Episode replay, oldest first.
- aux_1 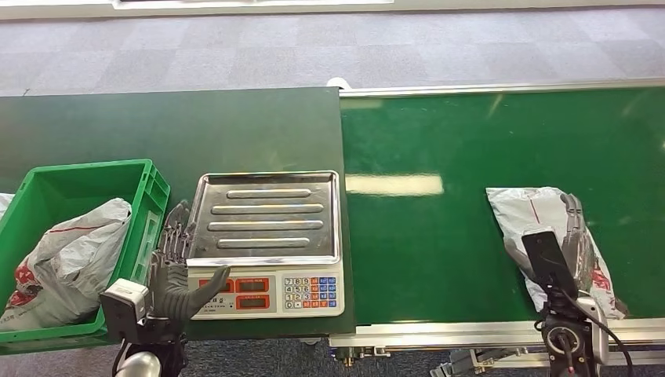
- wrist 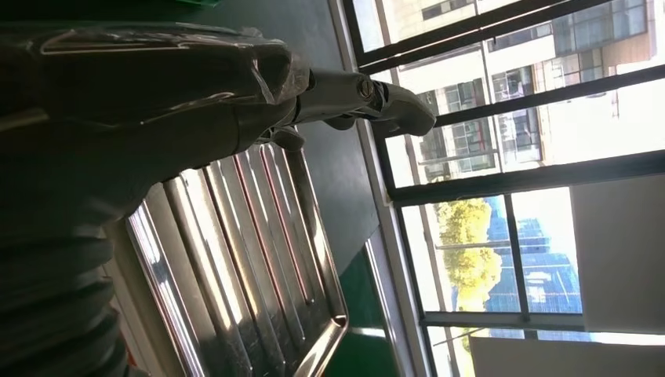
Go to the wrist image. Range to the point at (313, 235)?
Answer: Looks like 44.9 cm.
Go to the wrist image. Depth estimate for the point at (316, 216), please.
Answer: About 44.9 cm.
